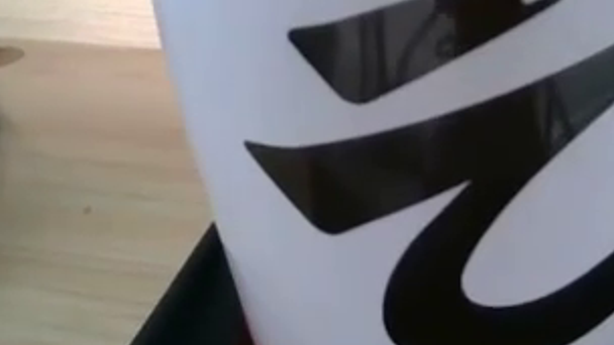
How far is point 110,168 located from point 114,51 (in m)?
0.15

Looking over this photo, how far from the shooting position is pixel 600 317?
0.226ft

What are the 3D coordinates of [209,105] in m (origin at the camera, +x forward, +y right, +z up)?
(0.071, -0.010, 0.007)

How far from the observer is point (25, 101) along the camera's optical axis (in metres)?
0.45

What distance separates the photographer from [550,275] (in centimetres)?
6.5

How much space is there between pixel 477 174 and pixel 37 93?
445 millimetres

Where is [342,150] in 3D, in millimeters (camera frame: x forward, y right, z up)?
(63, 4, 2)

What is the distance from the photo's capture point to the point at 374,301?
2.76 inches

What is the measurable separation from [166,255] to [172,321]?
0.638ft

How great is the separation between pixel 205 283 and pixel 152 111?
0.33 metres

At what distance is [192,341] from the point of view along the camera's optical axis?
0.09 metres

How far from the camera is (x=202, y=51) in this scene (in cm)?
6.7

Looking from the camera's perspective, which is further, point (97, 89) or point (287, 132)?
point (97, 89)

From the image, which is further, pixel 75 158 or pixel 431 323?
pixel 75 158

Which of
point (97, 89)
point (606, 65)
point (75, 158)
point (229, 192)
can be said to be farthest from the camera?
point (97, 89)

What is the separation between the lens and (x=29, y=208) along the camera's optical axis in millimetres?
330

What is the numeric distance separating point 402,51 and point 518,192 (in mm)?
17

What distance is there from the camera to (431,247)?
0.213 ft

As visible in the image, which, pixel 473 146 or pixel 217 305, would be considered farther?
pixel 217 305

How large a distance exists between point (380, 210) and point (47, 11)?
0.47 m

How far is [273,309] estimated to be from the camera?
81 mm

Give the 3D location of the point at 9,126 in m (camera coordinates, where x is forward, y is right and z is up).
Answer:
(0.422, -0.174, 0.027)

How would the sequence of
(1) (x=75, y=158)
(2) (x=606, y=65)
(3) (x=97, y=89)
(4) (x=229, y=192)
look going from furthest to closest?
(3) (x=97, y=89)
(1) (x=75, y=158)
(4) (x=229, y=192)
(2) (x=606, y=65)
